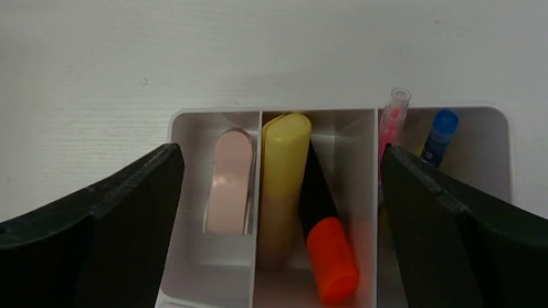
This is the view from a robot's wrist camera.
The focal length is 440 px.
[request] The pink eraser length? Tell me briefly.
[reply] It's 6.2 centimeters long.
[request] I need to know which of the tray and the blue-capped bottle is farther from the camera. Tell me briefly.
[reply] Looks like the tray.
[request] Tell me the width of the pink eraser in the real world. Tell me briefly.
[reply] About 2.1 centimeters across.
[request] Need the farther of the yellow highlighter and the pink eraser from the camera. Tell me briefly.
[reply] The pink eraser is the more distant one.
[request] Depth estimate for the red-capped pen, please. Tell me briefly.
[reply] I'd estimate 20.5 centimeters.
